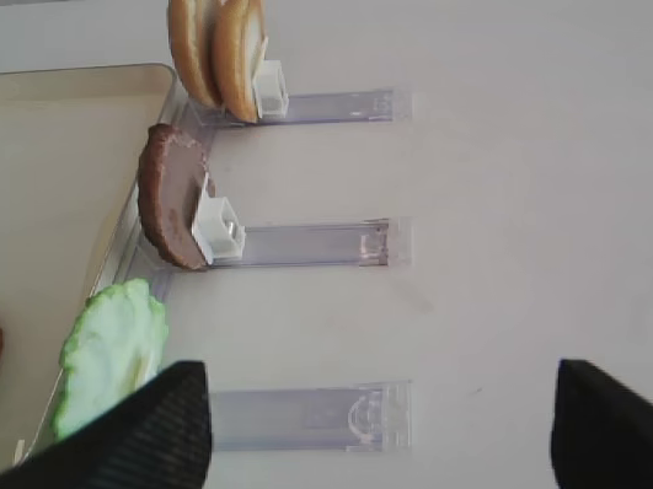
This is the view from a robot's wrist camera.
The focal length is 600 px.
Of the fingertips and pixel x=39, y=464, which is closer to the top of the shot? the fingertips
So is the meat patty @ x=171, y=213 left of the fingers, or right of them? left
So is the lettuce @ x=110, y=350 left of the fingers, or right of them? left
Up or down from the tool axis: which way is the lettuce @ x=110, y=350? down
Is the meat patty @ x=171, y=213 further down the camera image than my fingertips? no
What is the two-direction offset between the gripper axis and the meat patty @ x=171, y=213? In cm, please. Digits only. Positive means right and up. [-12.1, -2.8]
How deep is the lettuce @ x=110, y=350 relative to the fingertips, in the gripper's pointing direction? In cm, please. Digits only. 14.5
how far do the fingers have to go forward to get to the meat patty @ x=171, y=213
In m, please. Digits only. 0.237
